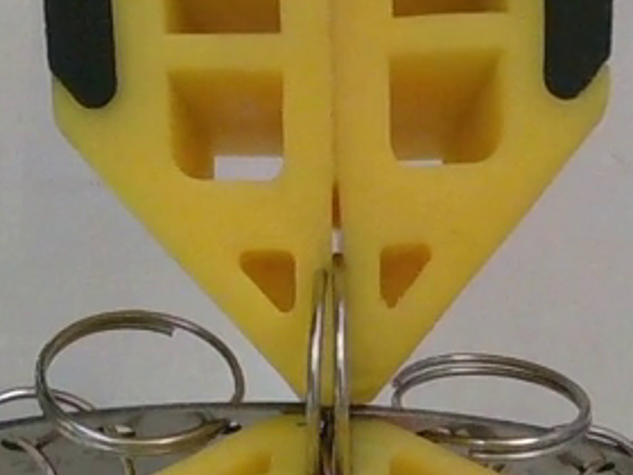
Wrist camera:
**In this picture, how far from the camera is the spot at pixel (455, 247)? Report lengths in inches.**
3.3

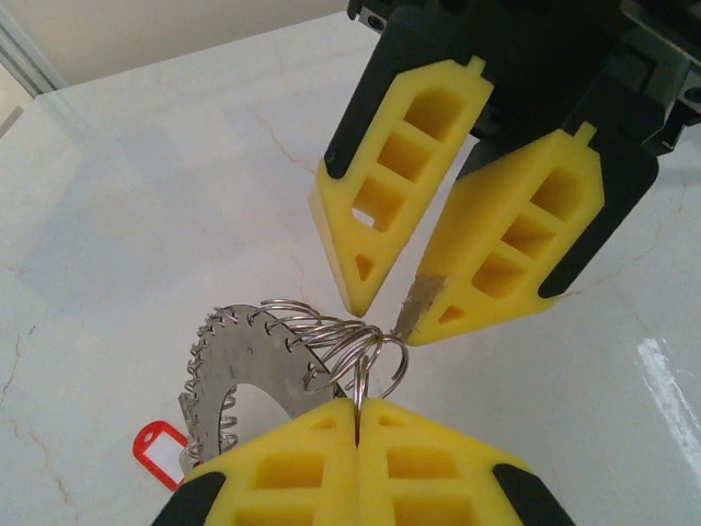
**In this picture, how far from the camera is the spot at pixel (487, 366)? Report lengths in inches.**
8.3

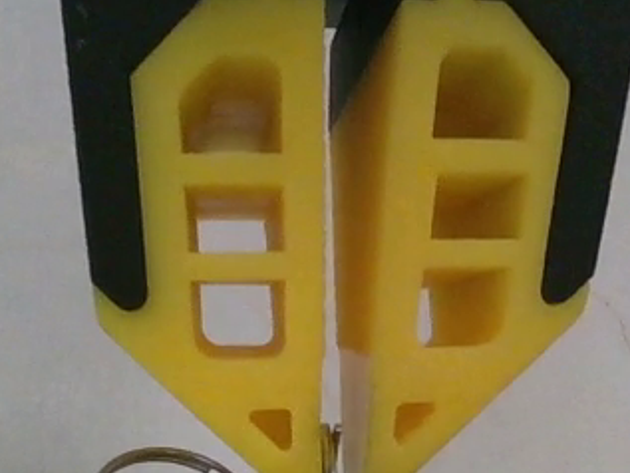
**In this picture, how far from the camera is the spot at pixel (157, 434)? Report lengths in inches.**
10.2

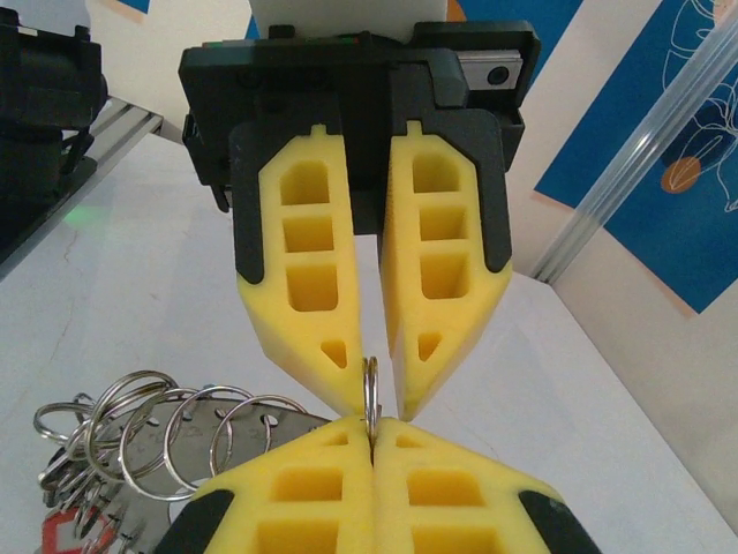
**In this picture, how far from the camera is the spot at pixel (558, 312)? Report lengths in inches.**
29.2

